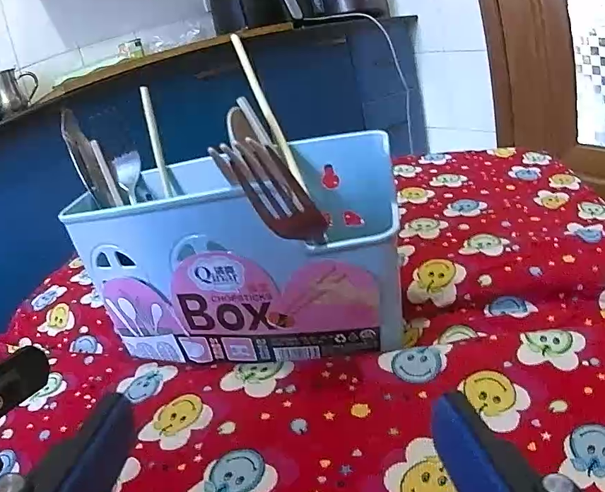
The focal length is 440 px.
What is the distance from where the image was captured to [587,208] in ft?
1.061

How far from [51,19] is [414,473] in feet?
4.562

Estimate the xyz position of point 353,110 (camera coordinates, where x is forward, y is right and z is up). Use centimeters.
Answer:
(126.2, 15.4, 40.9)

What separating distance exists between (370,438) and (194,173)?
0.607 feet

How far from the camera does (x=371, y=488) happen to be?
15.5cm

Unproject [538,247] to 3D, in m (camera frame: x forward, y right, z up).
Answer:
(0.282, 0.171, 0.002)

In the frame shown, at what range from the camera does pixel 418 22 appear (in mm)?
1398

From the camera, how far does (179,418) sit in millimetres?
213

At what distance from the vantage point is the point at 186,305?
234 millimetres

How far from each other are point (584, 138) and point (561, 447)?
1423 millimetres

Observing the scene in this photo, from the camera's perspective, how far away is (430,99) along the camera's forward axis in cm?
152.7

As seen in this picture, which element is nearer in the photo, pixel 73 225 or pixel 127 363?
pixel 73 225

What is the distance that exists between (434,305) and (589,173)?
52.62 inches

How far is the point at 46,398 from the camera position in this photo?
24.3 cm

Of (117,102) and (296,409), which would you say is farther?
(117,102)

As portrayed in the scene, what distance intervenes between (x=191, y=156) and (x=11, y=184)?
38.6 centimetres

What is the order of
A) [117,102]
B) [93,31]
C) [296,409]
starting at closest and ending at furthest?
[296,409]
[117,102]
[93,31]

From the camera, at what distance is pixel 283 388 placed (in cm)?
22.1

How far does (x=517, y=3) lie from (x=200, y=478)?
150.5 centimetres

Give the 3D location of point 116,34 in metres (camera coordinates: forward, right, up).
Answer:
(1.162, -0.573, 0.680)

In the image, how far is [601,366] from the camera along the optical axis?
176mm

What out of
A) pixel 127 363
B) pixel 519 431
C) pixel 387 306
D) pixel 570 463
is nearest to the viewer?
pixel 570 463

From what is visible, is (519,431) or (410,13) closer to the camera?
(519,431)
